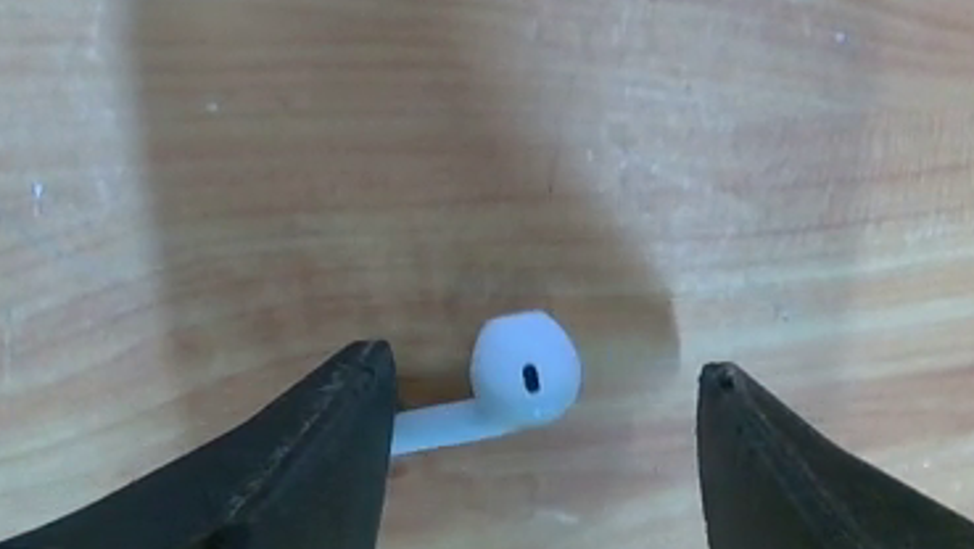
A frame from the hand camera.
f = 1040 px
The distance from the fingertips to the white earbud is 0.1 inches.
